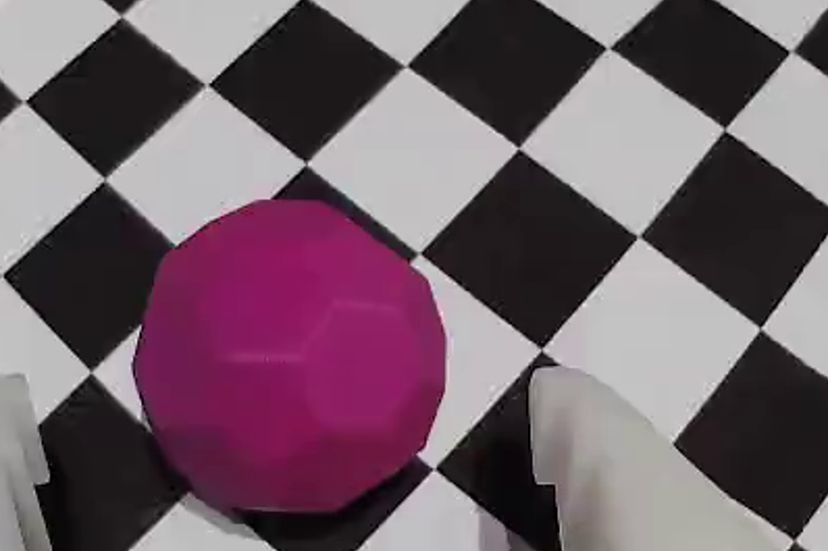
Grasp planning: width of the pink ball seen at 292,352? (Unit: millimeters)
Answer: 32 mm
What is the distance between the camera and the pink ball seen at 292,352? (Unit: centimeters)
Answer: 10.7 cm
